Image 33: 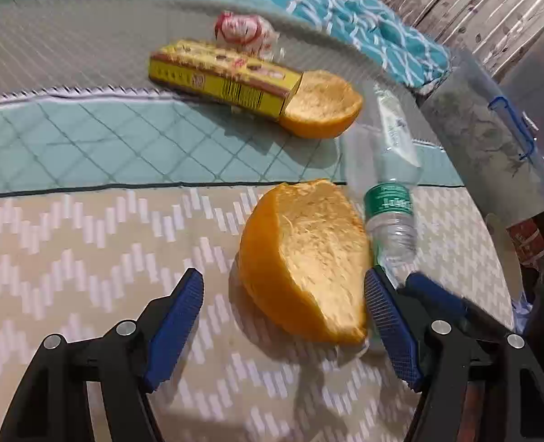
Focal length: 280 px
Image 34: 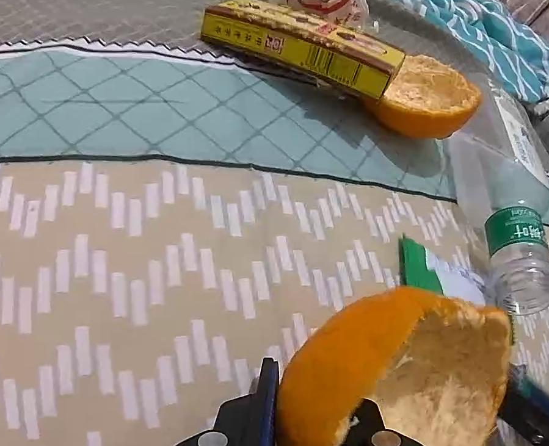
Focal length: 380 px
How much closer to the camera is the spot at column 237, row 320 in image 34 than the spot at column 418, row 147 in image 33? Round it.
25cm
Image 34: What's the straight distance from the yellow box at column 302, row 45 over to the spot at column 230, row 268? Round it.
14cm
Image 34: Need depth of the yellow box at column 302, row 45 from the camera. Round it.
20cm
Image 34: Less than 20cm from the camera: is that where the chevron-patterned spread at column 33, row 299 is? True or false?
true
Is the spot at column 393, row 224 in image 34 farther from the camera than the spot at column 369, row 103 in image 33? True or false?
false
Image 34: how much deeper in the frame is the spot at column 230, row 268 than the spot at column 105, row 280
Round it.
2cm
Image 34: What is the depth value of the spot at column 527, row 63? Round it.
63cm
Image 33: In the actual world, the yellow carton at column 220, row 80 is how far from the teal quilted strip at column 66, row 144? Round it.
12cm
